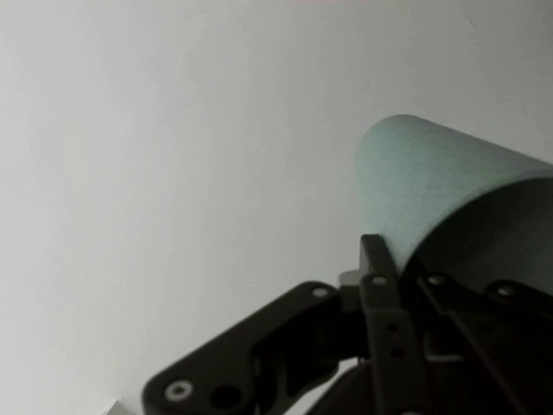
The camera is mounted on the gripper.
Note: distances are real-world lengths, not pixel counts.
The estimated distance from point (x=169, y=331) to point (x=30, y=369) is nineteen centimetres.
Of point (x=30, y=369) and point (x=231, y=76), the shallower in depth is point (x=231, y=76).
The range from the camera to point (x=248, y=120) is forty-two centimetres.
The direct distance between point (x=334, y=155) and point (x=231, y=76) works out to twelve centimetres.
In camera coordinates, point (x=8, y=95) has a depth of forty-five centimetres.
